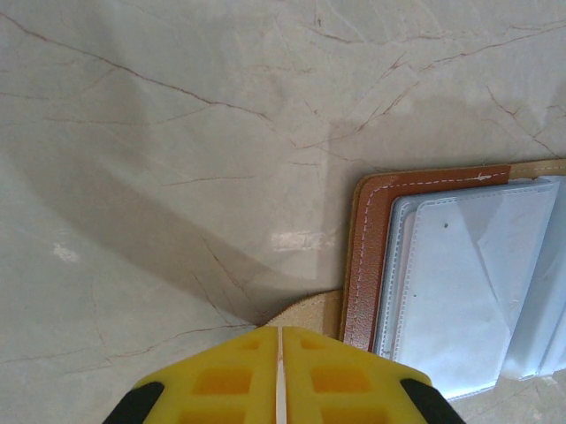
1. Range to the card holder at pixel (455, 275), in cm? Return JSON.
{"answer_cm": 11.9}
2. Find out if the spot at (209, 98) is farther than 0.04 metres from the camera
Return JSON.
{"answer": true}
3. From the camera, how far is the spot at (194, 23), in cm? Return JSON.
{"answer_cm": 7.7}
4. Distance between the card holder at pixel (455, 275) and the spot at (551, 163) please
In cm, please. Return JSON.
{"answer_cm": 5.5}
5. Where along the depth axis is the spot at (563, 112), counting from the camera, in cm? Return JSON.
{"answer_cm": 11.9}
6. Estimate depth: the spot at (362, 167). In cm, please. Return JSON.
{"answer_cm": 10.4}
